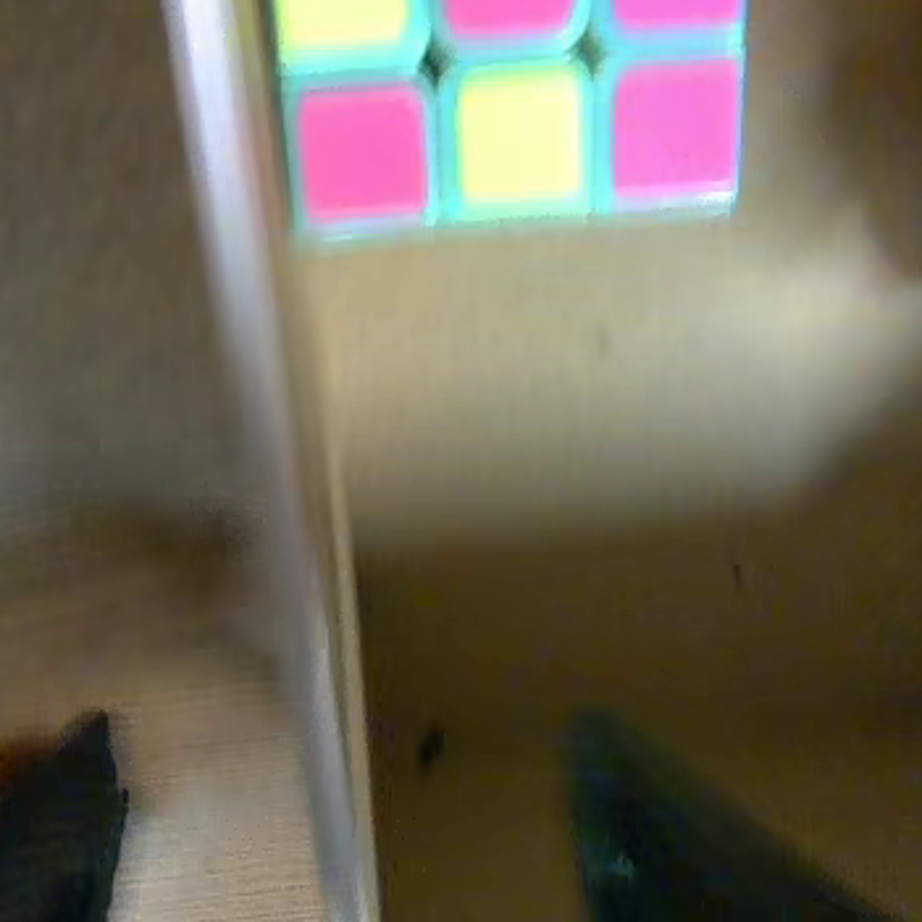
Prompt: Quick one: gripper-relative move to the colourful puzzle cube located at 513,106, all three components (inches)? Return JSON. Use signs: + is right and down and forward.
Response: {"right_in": 0.8, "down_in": -2.5, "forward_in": 1.5}

